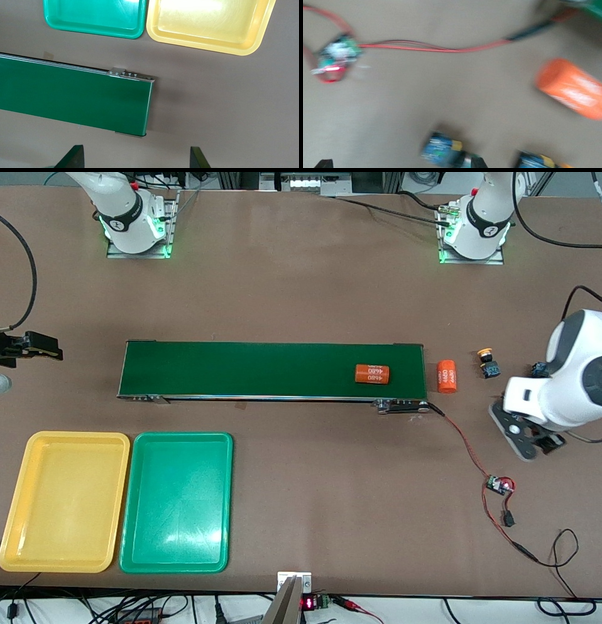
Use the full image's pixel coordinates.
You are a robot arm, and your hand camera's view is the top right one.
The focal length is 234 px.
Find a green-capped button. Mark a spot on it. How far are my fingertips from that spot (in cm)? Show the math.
Where the fingertips would meet: pixel (403, 163), depth ≈ 16.4 cm
Green-capped button: pixel (446, 152), depth ≈ 31.0 cm
Ahead = object depth - fingertip depth = 31.0 - 16.4 = 14.6 cm
Right of the fingertips ≈ 4.8 cm
Down from the fingertips ≈ 4.1 cm
Straight-line distance = sqrt(ahead^2 + right^2 + down^2) = sqrt(14.6^2 + 4.8^2 + 4.1^2) = 15.9 cm
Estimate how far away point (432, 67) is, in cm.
30.9
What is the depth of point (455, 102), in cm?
32.2
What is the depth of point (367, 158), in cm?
34.5
